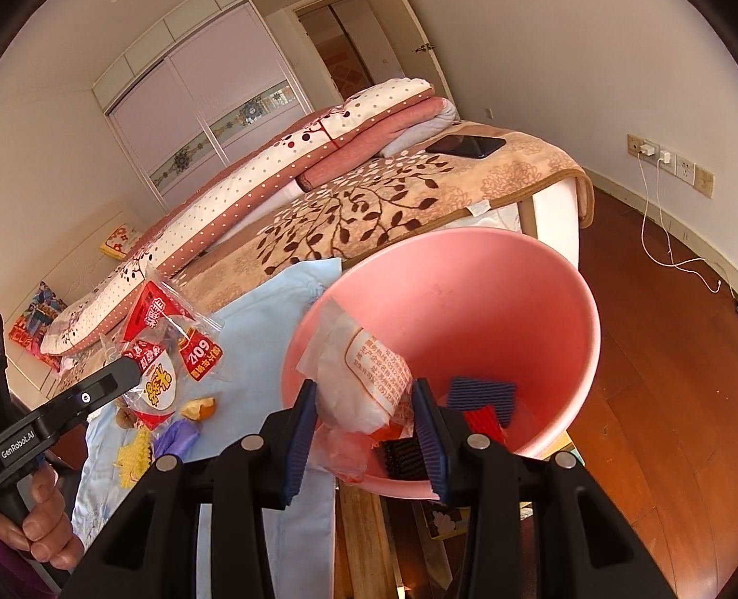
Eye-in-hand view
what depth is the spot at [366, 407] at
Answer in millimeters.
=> 104 millimeters.
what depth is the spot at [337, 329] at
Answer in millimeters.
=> 122 millimeters.
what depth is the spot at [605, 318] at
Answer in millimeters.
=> 611 millimeters.
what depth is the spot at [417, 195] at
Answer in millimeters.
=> 410 millimeters.
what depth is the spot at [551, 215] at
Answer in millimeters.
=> 407 millimeters.
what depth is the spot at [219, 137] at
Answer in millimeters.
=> 2129 millimeters.
